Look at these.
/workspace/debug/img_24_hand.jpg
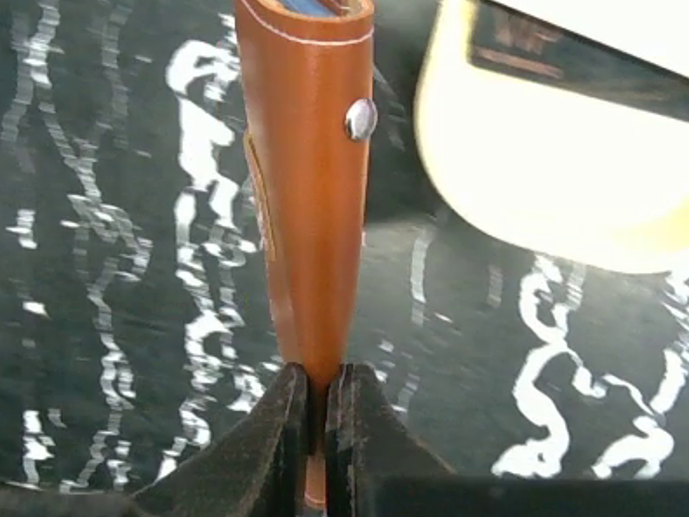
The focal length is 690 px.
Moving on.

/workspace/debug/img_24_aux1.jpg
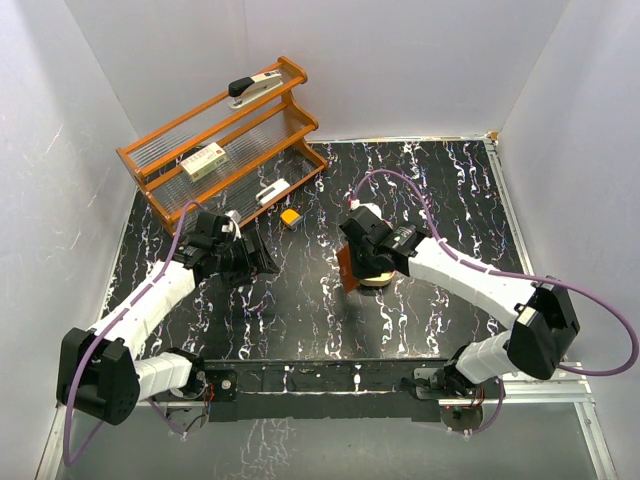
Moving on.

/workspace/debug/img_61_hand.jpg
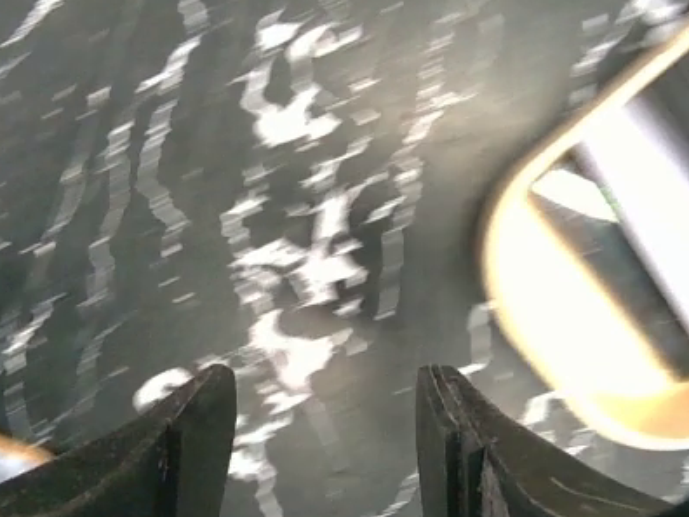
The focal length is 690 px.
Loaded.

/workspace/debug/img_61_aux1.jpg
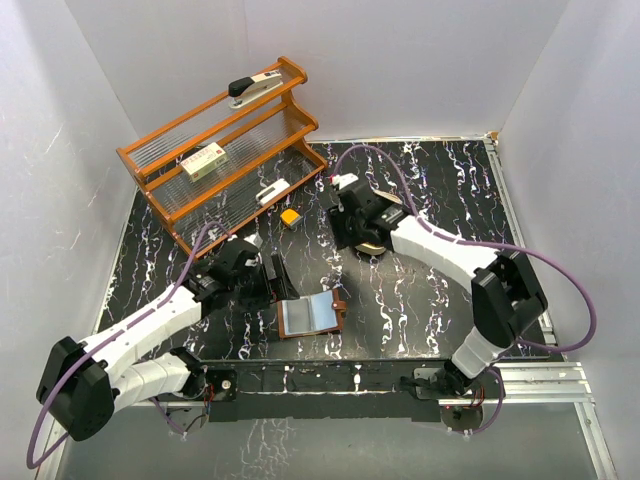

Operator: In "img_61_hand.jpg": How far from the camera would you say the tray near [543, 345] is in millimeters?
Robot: 240
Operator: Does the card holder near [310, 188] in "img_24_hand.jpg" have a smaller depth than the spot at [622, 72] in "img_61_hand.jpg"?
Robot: Yes.
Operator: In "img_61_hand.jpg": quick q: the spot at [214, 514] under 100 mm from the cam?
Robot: No.
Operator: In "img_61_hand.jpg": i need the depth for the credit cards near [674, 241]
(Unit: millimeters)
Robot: 221
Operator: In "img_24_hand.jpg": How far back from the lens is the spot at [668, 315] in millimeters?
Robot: 248
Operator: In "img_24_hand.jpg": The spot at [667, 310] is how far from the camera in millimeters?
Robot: 247
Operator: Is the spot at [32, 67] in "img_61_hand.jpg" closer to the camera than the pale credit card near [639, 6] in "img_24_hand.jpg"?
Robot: No.
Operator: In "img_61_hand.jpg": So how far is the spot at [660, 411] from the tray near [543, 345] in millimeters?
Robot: 44
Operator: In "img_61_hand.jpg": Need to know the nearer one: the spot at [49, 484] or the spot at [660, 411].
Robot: spot at [49, 484]
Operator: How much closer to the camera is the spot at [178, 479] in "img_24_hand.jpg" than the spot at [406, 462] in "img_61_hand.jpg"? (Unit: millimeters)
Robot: 169
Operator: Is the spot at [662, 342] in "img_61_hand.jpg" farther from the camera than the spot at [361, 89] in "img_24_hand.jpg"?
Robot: Yes.
